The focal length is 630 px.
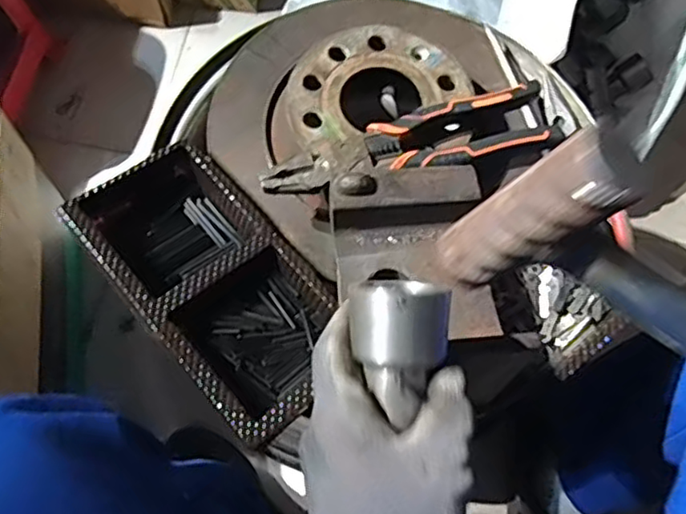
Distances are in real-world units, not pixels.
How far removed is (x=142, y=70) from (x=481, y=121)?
586 mm

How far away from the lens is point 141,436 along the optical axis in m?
0.354

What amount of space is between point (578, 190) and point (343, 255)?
264 mm

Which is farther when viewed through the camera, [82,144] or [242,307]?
[82,144]

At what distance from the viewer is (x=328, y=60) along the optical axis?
50.2cm

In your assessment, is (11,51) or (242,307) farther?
(11,51)

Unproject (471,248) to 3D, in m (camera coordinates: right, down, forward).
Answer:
(0.043, -0.003, 0.218)

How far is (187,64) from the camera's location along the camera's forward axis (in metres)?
0.953

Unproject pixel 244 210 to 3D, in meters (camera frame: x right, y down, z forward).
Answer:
(-0.074, -0.035, 0.472)

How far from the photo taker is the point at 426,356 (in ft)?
0.984

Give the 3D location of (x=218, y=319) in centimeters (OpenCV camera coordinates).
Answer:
(-9.0, 4.5, 45.2)

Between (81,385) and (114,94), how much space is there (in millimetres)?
427

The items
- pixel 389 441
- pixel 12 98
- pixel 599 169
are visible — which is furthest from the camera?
pixel 12 98

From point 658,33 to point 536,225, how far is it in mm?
841

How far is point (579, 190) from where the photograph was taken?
0.580 feet

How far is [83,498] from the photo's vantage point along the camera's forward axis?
0.306 metres

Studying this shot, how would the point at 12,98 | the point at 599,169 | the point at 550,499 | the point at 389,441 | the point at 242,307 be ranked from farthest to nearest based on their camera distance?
1. the point at 12,98
2. the point at 550,499
3. the point at 242,307
4. the point at 389,441
5. the point at 599,169

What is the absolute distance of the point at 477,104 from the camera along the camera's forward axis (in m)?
0.474

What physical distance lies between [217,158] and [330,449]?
0.293 metres

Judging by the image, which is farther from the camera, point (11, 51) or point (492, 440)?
point (11, 51)

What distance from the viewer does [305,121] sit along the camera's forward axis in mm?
485

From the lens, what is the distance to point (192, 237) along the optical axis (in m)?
0.490

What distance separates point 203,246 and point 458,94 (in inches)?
9.09
